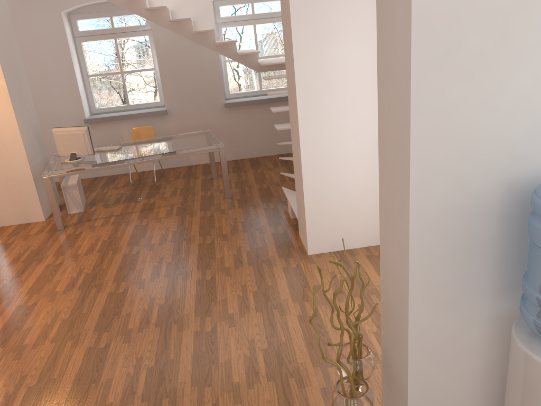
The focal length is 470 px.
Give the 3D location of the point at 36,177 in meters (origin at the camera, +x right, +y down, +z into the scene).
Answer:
(-3.06, -0.33, 6.13)

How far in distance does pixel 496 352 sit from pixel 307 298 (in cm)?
189

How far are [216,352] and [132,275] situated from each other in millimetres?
1594

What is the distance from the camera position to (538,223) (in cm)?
162

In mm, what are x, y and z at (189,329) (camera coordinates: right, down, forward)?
(-624, 973, 3602)

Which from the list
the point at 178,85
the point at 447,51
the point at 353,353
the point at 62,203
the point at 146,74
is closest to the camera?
the point at 447,51

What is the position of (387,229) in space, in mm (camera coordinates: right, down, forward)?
(522, 119, 2090)

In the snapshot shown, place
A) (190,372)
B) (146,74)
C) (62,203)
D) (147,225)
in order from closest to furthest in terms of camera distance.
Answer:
(190,372), (147,225), (62,203), (146,74)

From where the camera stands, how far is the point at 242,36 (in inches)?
375

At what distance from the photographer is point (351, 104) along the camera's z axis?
13.5ft

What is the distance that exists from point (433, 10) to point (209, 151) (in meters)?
4.76

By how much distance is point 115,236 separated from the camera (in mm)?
5479

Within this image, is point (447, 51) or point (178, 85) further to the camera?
point (178, 85)

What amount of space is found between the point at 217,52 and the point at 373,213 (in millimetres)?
3812

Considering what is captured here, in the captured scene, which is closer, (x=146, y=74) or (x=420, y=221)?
(x=420, y=221)

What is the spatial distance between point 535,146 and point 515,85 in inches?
10.1

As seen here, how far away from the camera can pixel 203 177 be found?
738 centimetres

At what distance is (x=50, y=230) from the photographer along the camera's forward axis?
587 cm

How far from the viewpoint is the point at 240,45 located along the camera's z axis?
958 centimetres

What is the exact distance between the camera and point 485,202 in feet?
6.00

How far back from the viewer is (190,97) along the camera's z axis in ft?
25.5

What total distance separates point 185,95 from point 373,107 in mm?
4380

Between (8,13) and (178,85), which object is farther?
(178,85)
